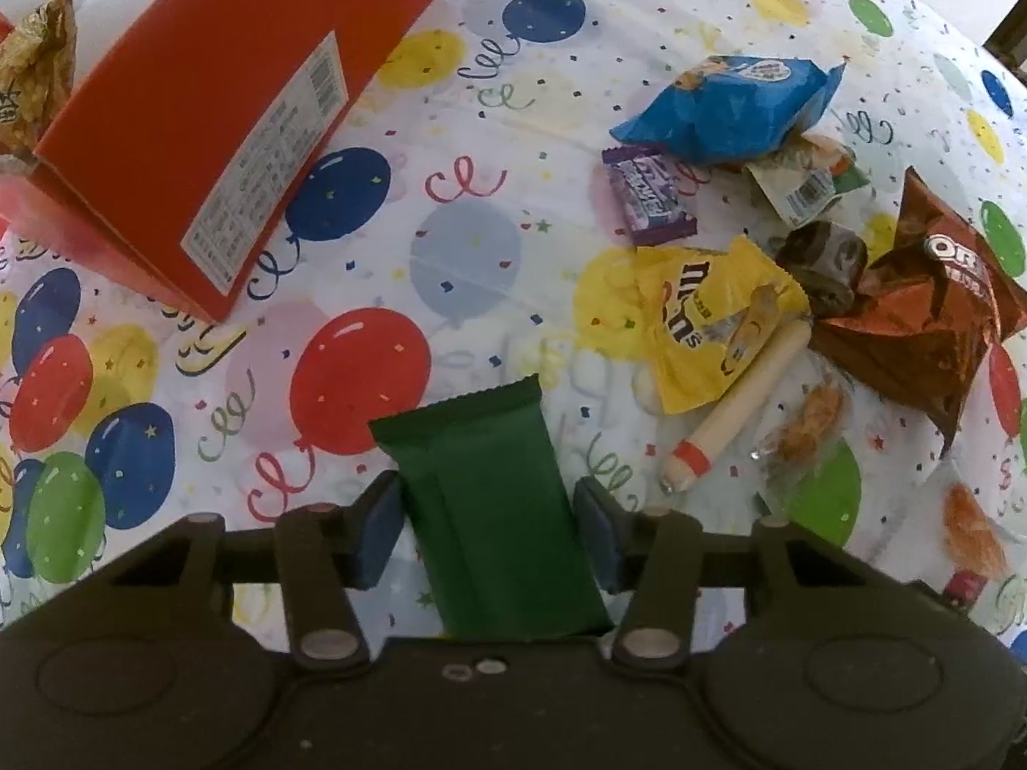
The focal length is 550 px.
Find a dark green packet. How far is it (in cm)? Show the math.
Pixel: (489, 510)
Edges: (420, 547), (568, 502)
Size in pixels = √((568 - 420)² + (547 - 502)²) = 155 px
True size ≈ 4.2 cm
Depth = focal length · true size / size in pixels = 550 · 4.2 / 155 = 14.9 cm
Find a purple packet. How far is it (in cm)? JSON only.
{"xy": [640, 176], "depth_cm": 18.9}
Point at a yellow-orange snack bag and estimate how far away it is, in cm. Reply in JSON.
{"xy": [713, 308], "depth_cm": 15.1}
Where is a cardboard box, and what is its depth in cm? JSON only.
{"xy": [229, 41], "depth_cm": 12.0}
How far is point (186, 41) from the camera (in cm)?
10.4
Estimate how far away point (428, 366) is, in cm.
17.6
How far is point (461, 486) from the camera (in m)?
0.147
